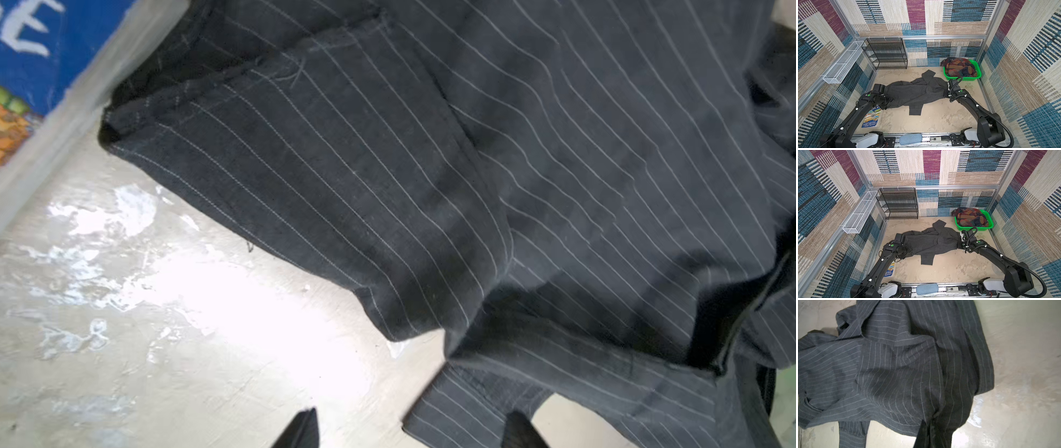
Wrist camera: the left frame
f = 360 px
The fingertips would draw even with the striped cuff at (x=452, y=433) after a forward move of 12 centimetres.
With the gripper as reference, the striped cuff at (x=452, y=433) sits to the right.
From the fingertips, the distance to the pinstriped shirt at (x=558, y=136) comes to 18 centimetres.
